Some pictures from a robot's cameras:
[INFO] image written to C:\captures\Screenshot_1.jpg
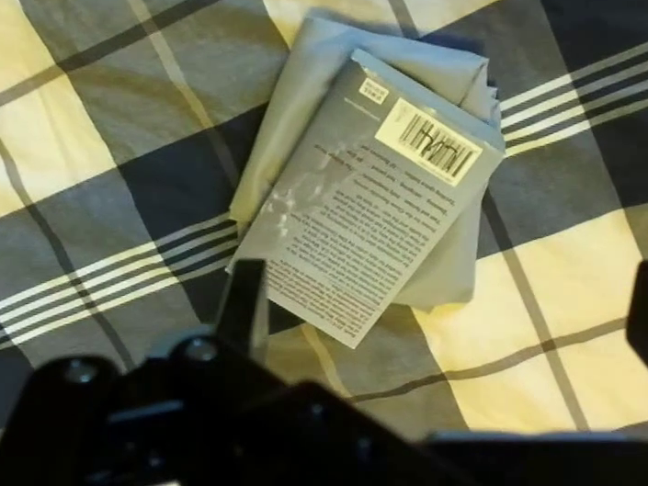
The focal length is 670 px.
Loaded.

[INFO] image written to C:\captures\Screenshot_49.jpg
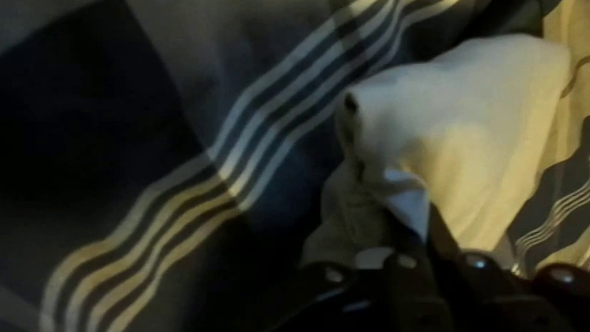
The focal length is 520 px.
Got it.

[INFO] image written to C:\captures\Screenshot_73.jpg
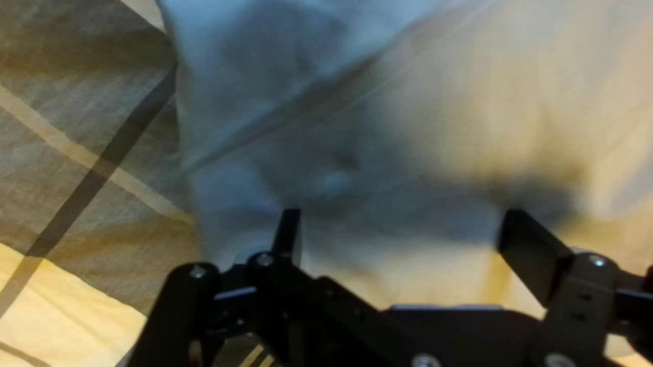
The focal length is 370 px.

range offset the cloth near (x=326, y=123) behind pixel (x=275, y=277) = 4.5 cm
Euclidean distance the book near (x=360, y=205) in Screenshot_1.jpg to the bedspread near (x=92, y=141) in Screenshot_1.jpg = 21.1 cm
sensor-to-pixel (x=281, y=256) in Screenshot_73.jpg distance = 12.1 cm
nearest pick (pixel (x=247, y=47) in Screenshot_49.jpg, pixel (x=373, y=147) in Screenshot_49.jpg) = pixel (x=373, y=147) in Screenshot_49.jpg
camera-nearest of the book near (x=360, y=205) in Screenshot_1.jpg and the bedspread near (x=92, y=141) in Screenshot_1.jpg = the book
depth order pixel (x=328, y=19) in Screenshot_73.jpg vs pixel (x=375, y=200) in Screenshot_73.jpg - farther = pixel (x=375, y=200) in Screenshot_73.jpg
